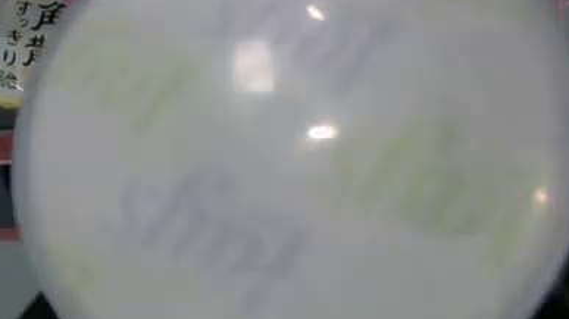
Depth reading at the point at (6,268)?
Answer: 41.3 inches.
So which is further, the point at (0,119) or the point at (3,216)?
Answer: I'd go with the point at (3,216).
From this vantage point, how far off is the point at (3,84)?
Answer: The point at (3,84) sits about 19.2 inches away.
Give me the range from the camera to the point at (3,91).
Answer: Maybe 19.3 inches.
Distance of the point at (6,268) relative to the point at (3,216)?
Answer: It's about 5.0 inches.
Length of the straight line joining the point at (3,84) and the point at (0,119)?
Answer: The distance is about 1.7 inches.
